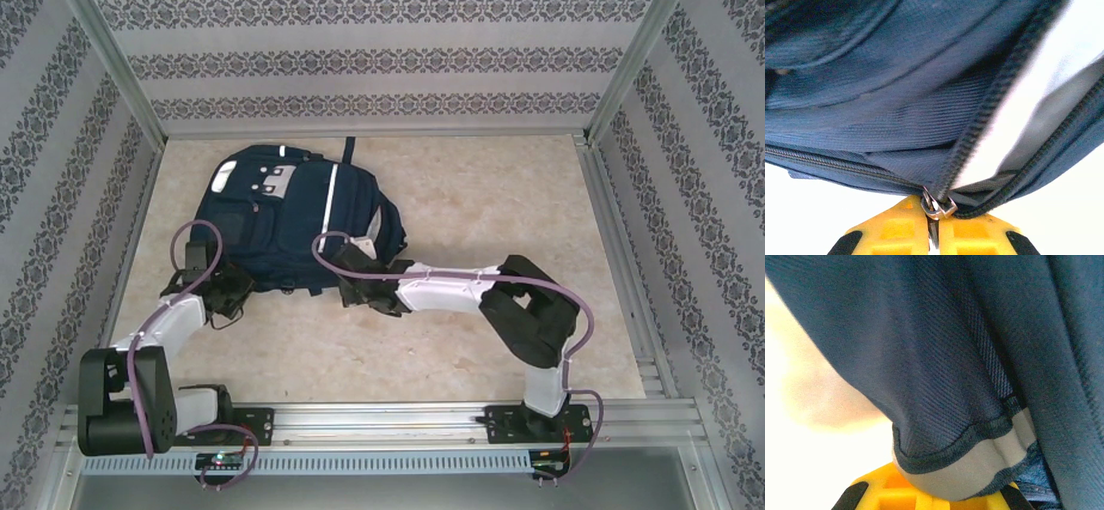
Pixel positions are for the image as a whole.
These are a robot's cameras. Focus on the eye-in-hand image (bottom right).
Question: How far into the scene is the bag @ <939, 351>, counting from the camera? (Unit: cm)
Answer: ~5.1 centimeters

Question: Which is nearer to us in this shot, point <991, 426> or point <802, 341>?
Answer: point <991, 426>

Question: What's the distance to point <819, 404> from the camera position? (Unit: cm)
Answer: ~9.4 centimeters

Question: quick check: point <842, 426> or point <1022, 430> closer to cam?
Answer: point <1022, 430>

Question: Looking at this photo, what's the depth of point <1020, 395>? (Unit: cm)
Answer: ~5.8 centimeters

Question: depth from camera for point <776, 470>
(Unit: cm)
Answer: ~9.2 centimeters

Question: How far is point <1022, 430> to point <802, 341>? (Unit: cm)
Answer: ~8.9 centimeters

